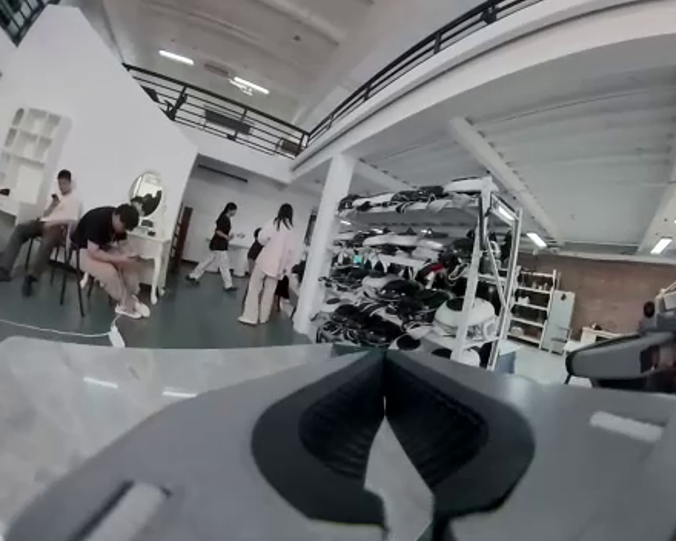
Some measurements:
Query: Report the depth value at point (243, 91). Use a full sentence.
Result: Relative to the camera, point (243, 91) sits at a depth of 6.54 metres.
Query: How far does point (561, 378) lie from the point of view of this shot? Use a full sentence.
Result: The distance between the lens and point (561, 378) is 2.68 metres.
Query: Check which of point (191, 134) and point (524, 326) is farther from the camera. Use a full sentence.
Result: Looking at point (191, 134) and point (524, 326), the one further back is point (524, 326).
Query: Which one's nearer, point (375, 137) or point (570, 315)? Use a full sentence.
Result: Measured from the camera, the closer of point (375, 137) and point (570, 315) is point (375, 137).
